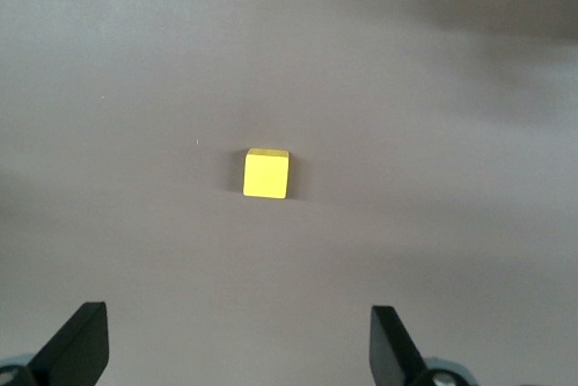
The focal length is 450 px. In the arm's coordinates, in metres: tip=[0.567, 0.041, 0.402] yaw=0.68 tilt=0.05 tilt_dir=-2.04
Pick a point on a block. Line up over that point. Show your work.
Block: pixel (268, 175)
Spot straight below the gripper: (275, 163)
Offset right in the image: about -0.009 m
Offset up in the image: about -0.014 m
Image right, in the arm's axes = (cos(yaw), sin(yaw)) = (cos(0.68), sin(0.68)) = (0.778, 0.629)
Image up, in the arm's axes = (-sin(yaw), cos(yaw)) = (-0.629, 0.778)
Move = offset right * image right + offset up * image up = -0.009 * (0.778, 0.629) + (-0.014) * (-0.629, 0.778) = (0.002, -0.017) m
Goal = tip + move = (0.567, 0.041) + (0.002, -0.017) = (0.569, 0.024) m
Length of the move = sqrt(0.002^2 + (-0.017)^2) = 0.017 m
Already lined up (within 0.02 m)? 0.017 < 0.02, so yes
